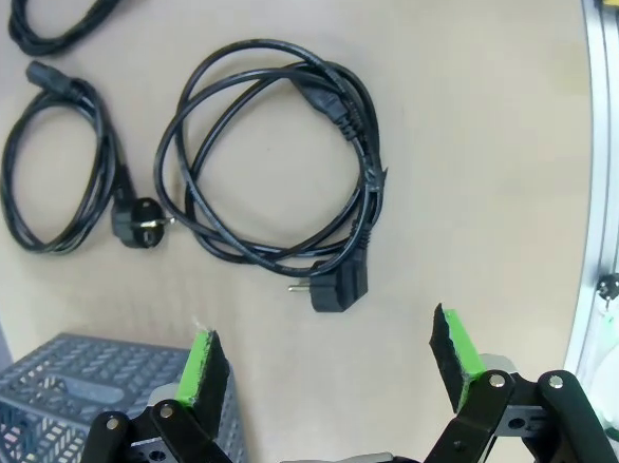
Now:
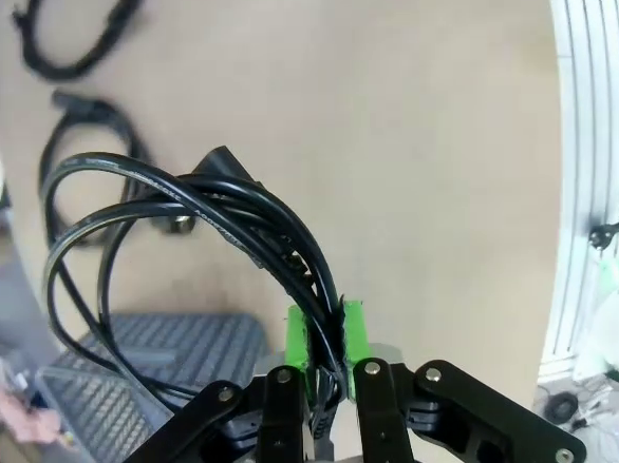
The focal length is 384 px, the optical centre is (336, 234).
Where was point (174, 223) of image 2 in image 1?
[139, 231]
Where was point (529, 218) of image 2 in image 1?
[553, 259]
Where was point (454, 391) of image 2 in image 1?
on the gripper
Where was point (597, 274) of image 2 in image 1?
[601, 327]
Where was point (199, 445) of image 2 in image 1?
on the gripper
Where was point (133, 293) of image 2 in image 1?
[88, 315]
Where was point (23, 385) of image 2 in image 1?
out of view
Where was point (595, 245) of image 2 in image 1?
[603, 295]
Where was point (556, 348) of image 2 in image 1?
hidden
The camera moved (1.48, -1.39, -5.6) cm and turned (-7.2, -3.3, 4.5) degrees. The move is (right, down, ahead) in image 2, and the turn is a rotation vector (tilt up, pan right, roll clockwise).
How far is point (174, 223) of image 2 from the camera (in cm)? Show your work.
Match in image 1: (139, 231)
Lens distortion: too large to triangulate
Estimated depth: about 31.6 cm
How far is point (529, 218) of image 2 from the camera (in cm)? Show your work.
Match in image 1: (553, 259)
Lens distortion: too large to triangulate
Estimated depth: about 32.6 cm
